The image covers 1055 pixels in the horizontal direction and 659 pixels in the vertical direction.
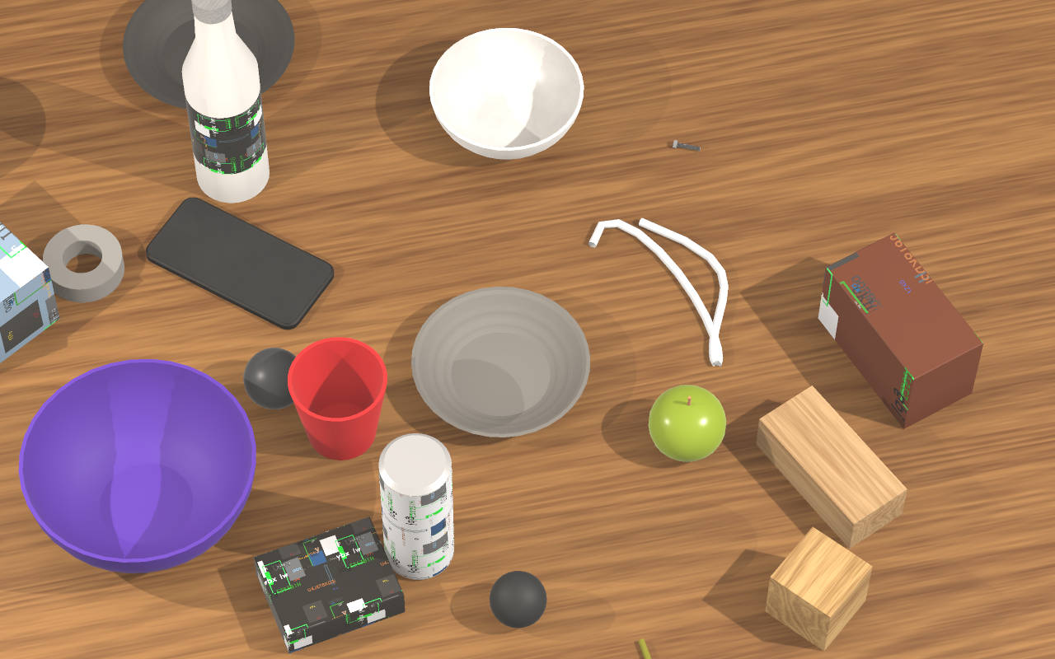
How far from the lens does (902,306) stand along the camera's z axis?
240.3 cm

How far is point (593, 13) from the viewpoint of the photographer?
2655 mm

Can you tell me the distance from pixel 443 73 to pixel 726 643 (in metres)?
0.558

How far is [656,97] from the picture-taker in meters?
2.605

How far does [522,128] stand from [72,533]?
0.521 meters

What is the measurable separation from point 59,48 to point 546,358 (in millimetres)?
517

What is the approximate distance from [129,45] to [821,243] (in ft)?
1.979

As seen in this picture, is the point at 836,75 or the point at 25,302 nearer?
the point at 25,302

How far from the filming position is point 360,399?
7.953ft

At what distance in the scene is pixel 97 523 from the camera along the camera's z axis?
7.783 feet

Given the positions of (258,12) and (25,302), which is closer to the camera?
(25,302)

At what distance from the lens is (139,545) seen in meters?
2.363

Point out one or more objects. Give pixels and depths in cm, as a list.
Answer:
- bowl [138, 465]: 240.2 cm
- ball [269, 378]: 239.8 cm

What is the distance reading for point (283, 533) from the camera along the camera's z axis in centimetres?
237.4

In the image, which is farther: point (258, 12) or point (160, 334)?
point (258, 12)

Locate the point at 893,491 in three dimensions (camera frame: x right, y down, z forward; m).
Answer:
(0.277, 0.123, 2.354)

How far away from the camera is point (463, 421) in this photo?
2410mm

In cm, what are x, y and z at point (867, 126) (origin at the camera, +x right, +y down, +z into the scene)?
(28.3, -16.9, 259.0)
